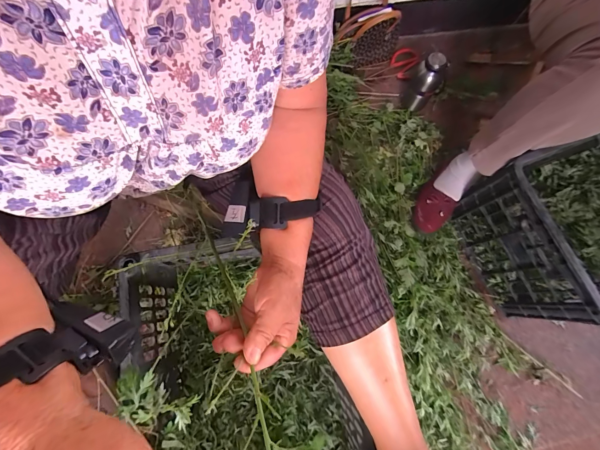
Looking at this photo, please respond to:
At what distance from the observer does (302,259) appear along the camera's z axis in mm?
325

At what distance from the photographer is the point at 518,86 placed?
0.86 m

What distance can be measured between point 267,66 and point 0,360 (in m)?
0.28

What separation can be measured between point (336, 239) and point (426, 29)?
1000mm

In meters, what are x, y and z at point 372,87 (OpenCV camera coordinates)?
(0.225, -0.427, 0.912)

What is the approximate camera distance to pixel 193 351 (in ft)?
1.90

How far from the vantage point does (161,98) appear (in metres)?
0.21

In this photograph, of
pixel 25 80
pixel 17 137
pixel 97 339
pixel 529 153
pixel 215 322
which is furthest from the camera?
pixel 529 153

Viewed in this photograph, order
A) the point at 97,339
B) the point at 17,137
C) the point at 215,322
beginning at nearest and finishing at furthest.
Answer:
the point at 17,137 → the point at 97,339 → the point at 215,322

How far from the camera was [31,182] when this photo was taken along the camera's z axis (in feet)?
0.69

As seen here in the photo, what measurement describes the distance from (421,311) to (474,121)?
628 mm

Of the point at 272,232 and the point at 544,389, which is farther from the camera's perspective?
the point at 544,389

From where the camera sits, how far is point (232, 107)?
0.781ft

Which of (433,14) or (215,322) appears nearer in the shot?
(215,322)

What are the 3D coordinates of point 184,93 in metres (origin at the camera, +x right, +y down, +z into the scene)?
(-0.083, -0.095, 0.212)

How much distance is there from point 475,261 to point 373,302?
0.51 m

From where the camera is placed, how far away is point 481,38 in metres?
0.98

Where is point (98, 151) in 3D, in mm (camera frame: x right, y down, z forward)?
(-153, -56, 222)

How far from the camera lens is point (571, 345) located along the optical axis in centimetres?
70.8

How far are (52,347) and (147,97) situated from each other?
194 mm

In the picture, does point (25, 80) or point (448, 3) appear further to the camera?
point (448, 3)

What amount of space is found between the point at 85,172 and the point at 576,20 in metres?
0.75

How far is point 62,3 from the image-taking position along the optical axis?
0.15m
